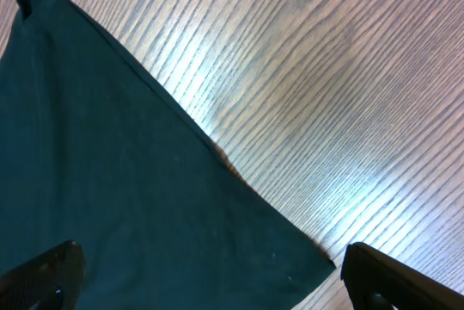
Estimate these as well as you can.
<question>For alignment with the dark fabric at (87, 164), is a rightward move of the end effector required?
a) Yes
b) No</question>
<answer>b) No</answer>
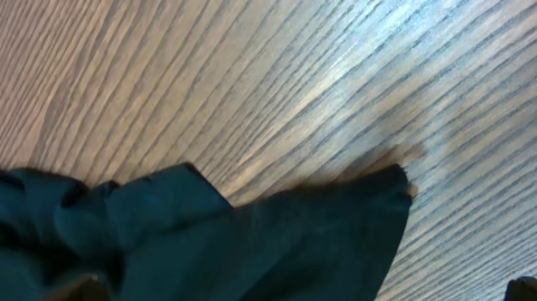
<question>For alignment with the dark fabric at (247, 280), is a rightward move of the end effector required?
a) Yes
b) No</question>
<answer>b) No</answer>
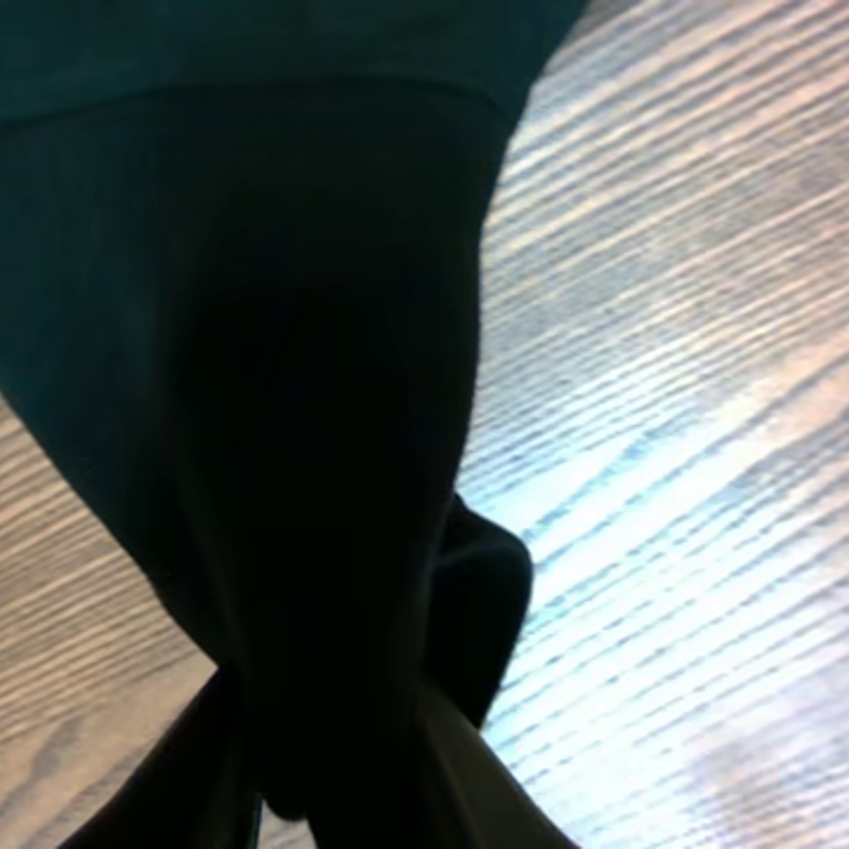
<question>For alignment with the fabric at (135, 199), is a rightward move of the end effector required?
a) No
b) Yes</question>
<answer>a) No</answer>
